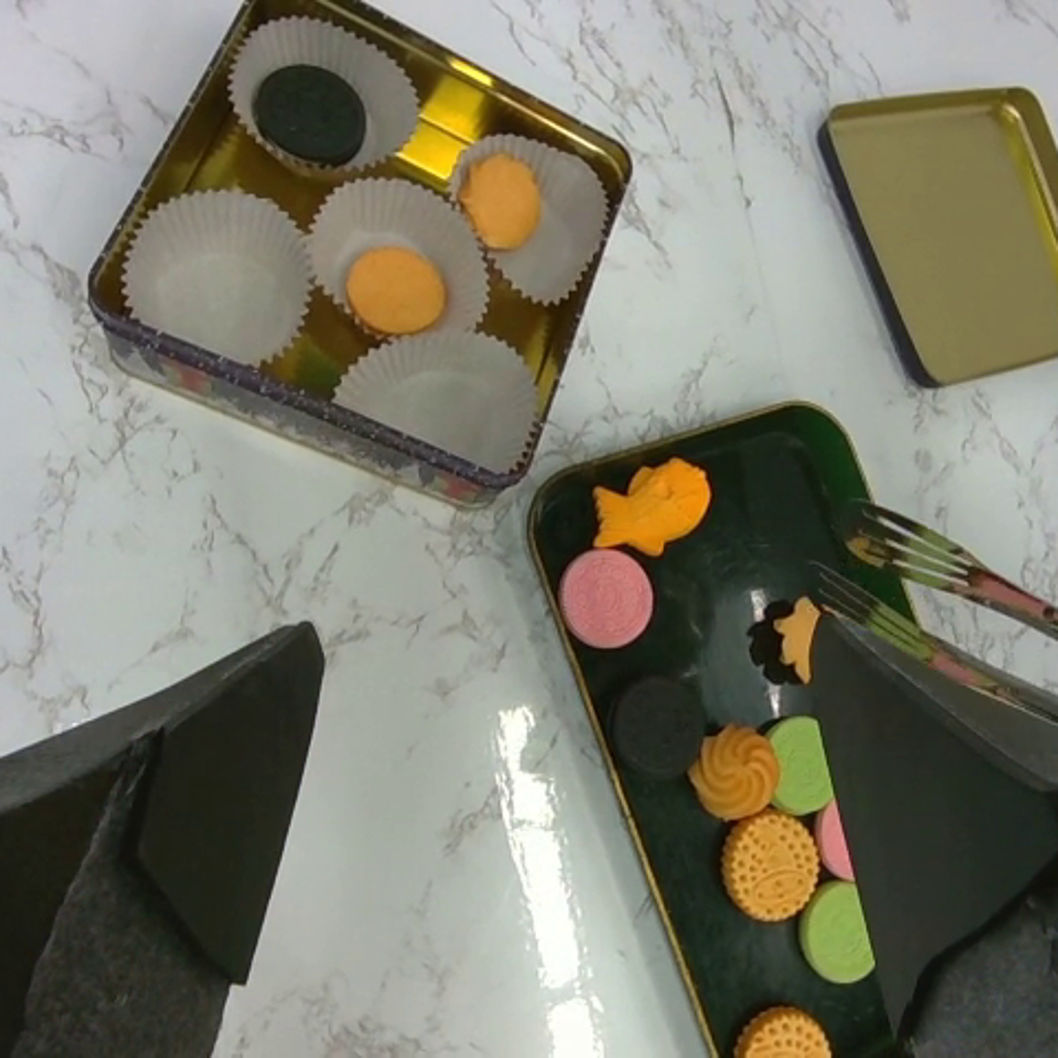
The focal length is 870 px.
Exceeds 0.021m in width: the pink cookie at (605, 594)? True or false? True
